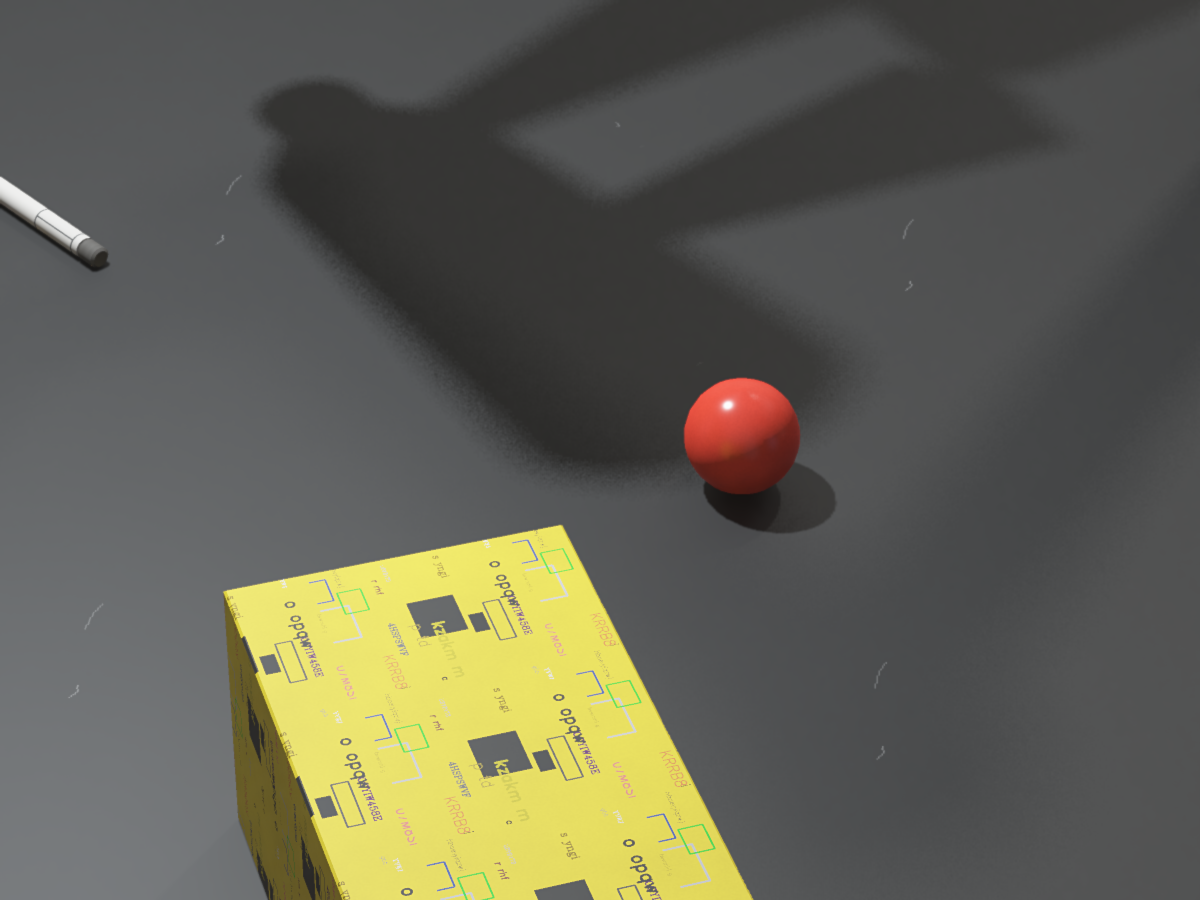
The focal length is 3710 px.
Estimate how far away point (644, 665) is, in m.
1.301
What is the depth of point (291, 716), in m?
1.129
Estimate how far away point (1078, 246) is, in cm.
151.1
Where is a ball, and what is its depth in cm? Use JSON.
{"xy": [742, 436], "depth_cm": 135.0}
